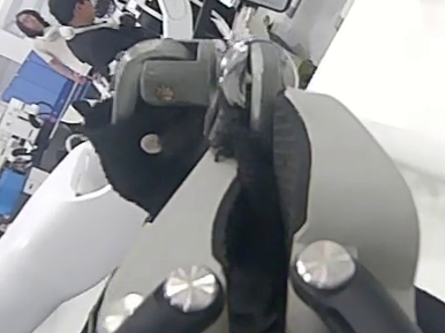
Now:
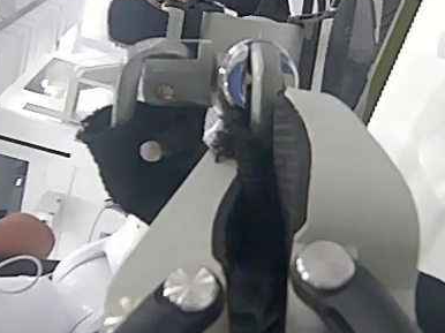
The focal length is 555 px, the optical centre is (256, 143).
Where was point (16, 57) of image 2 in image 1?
out of view
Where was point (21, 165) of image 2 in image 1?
out of view
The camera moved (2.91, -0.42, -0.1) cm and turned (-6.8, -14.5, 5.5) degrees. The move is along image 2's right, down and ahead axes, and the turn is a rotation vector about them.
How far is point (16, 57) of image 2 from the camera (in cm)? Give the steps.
Match in image 1: out of view, so can't triangulate
Depth ≈ 572.6 cm
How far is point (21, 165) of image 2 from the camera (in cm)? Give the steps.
Match in image 1: out of view, so can't triangulate
Depth ≈ 581.5 cm
